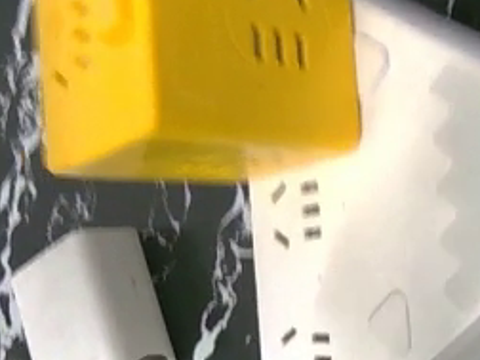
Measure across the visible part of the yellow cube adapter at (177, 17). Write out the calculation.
Real size ≈ 8.0 cm
Edges: (34, 25), (352, 8)
Size in the image = √((352 - 34)² + (25 - 8)²) = 318 px
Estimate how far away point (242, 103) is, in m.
0.164
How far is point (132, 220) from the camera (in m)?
0.302
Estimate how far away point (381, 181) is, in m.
0.189
